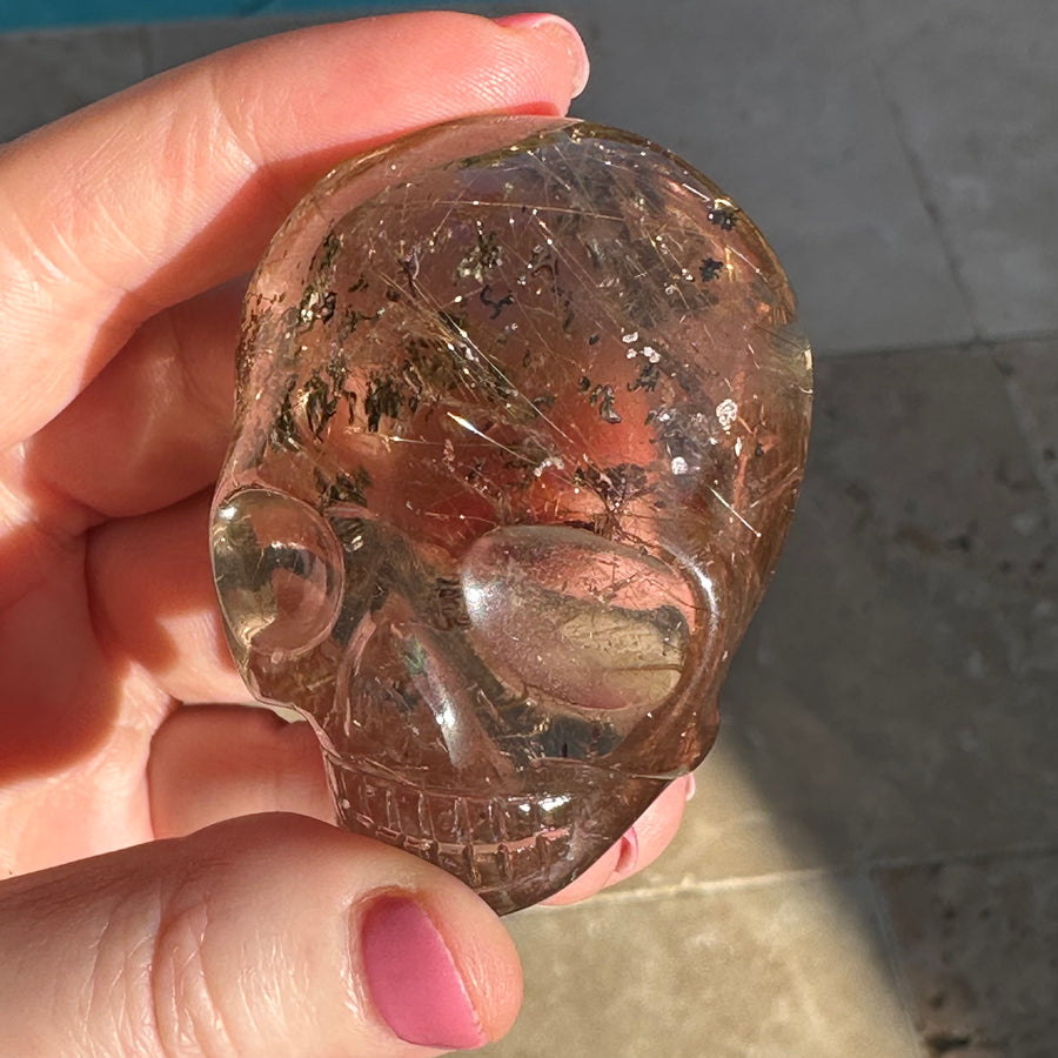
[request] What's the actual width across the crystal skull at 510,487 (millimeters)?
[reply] 46
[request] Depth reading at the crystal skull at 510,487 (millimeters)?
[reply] 156
